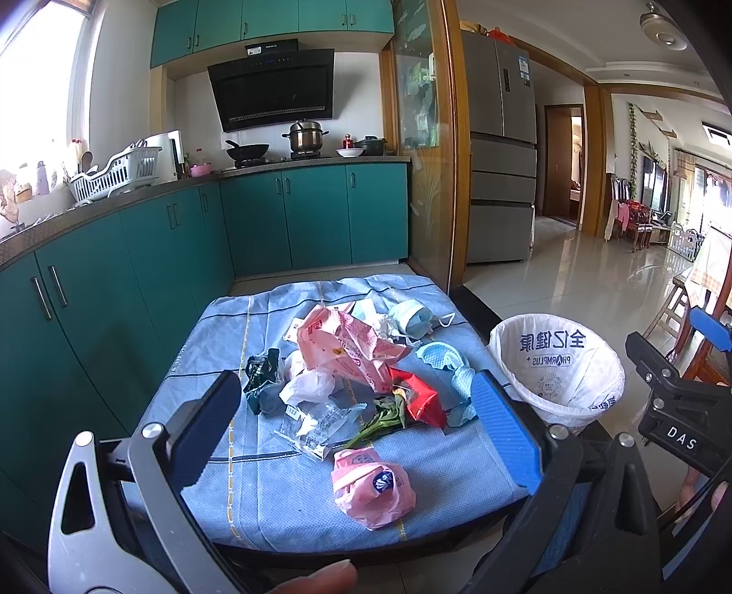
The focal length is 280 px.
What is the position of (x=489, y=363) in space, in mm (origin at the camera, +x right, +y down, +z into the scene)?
(207, 106, 386)

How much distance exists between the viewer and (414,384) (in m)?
0.295

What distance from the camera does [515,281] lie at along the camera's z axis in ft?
5.925

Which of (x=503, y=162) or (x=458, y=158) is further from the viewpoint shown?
(x=503, y=162)

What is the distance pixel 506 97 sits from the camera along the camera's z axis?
1.459 m

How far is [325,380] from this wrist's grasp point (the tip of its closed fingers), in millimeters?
202

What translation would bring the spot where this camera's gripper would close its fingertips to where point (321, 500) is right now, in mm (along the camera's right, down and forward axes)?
(-33, 169, 91)

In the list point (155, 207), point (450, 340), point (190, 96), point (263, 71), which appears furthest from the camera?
point (190, 96)

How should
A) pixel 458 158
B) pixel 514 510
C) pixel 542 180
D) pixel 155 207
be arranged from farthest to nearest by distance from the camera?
pixel 542 180, pixel 458 158, pixel 155 207, pixel 514 510

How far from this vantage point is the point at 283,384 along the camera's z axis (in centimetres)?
32.3

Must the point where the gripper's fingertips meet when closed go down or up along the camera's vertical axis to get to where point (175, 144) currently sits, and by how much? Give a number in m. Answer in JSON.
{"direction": "up", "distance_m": 0.763}

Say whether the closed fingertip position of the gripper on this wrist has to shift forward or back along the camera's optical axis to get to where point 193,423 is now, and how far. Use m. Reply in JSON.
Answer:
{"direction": "back", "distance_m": 0.059}

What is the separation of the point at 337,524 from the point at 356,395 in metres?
0.179

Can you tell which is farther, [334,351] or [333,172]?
[333,172]

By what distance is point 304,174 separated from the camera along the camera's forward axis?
1.718 meters

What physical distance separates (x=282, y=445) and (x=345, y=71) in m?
2.594

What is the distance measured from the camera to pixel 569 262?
212.1 centimetres

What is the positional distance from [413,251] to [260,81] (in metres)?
1.745

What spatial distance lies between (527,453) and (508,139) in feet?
7.393

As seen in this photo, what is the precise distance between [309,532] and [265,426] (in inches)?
5.91

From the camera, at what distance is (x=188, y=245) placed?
3.810 ft

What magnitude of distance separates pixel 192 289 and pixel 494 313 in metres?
1.569

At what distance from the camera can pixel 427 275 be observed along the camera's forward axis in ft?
5.914

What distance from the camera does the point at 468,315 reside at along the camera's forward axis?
1.426 meters

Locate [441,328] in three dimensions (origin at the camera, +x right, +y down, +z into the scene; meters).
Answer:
(0.155, 0.061, 0.483)

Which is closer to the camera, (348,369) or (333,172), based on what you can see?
(348,369)

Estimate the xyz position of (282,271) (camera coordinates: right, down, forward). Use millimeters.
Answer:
(-526, -166, 1985)
